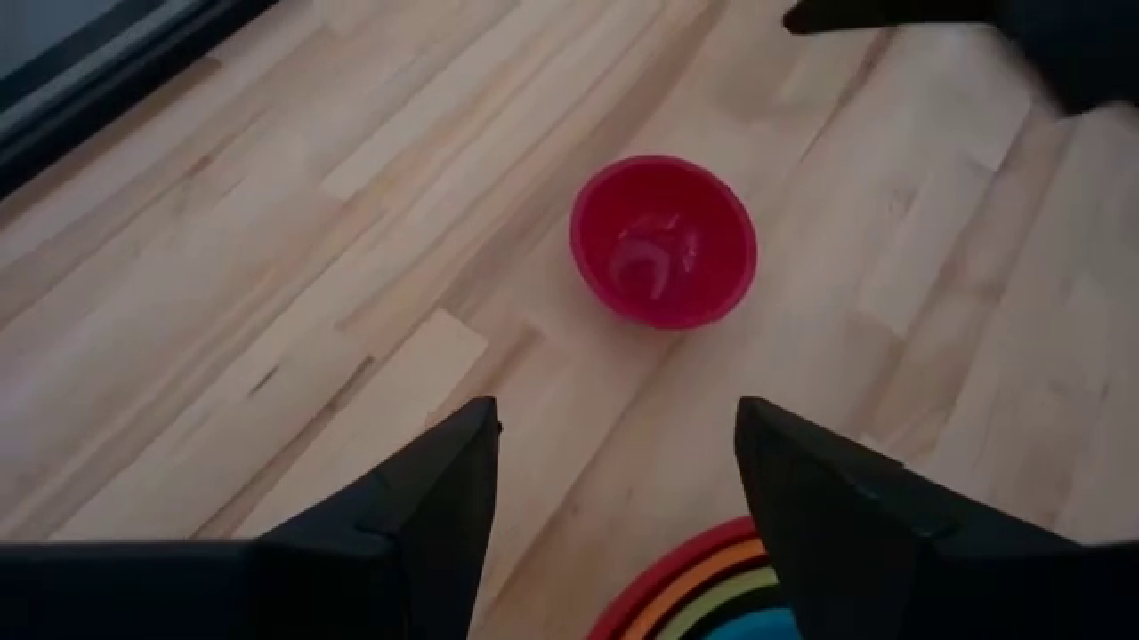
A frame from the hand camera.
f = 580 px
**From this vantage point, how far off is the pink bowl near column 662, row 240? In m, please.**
0.393 m

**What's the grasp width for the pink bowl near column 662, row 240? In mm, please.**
118 mm

